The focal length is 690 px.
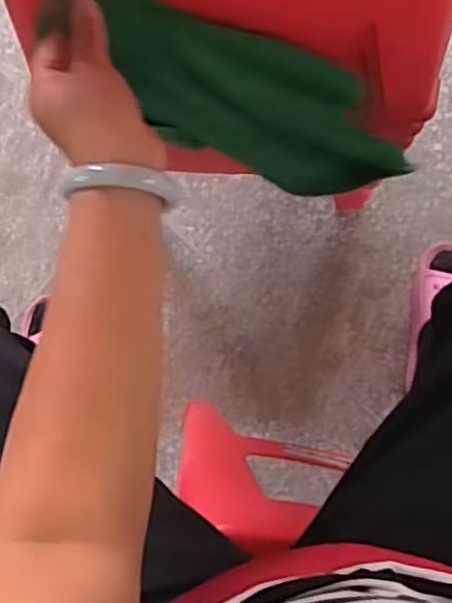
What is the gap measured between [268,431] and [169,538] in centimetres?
53.8

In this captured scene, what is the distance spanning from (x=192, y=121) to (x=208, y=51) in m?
0.054

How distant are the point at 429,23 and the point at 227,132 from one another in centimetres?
16.3

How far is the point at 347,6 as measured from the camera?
46.1 cm

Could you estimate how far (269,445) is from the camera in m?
0.841

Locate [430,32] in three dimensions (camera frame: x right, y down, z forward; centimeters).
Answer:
(14.9, -20.0, 51.8)

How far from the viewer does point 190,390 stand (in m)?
1.027

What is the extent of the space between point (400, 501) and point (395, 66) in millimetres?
331

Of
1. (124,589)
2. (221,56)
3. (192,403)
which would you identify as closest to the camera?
(124,589)

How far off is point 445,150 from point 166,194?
0.734 metres

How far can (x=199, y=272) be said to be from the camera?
1.037 m

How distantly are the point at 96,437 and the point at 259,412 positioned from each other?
69.2 cm

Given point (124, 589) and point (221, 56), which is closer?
point (124, 589)

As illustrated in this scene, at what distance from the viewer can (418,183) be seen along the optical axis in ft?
3.406

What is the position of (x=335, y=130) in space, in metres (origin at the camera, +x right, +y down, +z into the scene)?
(0.086, -0.138, 0.557)

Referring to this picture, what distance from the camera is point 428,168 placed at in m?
1.042

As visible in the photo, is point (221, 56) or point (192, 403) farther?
point (192, 403)

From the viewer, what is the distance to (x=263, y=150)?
55.9 centimetres

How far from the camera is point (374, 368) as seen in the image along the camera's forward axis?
1031 millimetres

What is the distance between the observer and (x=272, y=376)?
3.386 ft

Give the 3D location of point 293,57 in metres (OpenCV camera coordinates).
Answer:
(0.048, -0.178, 0.503)

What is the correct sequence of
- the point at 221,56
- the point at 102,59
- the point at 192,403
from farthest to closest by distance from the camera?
1. the point at 192,403
2. the point at 221,56
3. the point at 102,59
